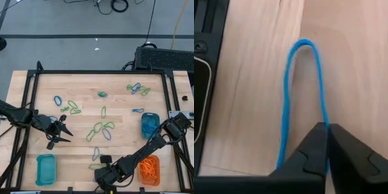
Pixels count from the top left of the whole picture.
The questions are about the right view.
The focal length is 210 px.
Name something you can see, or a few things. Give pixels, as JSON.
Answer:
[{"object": "blue rubber band", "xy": [294, 87]}]

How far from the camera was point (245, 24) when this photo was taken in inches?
4.63

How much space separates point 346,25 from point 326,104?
0.137 feet

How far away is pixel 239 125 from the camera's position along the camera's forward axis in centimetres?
11.4

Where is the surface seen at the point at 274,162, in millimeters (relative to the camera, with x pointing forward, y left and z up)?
(109, 8, -33)

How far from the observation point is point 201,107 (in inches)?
4.15

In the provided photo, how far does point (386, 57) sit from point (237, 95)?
0.257ft

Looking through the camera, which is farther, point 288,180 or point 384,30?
point 384,30

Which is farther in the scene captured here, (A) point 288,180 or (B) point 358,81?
(B) point 358,81

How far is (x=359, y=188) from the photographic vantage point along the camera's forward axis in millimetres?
62

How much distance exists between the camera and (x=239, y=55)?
0.384ft

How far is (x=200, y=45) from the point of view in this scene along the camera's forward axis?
0.12 m

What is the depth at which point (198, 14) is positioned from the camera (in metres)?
0.12

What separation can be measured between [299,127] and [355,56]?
0.04 m

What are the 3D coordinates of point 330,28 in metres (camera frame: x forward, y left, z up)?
(0.108, -0.021, 0.035)

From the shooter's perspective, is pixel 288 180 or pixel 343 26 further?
pixel 343 26

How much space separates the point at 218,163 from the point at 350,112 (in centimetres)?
7.3

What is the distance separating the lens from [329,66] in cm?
10.7
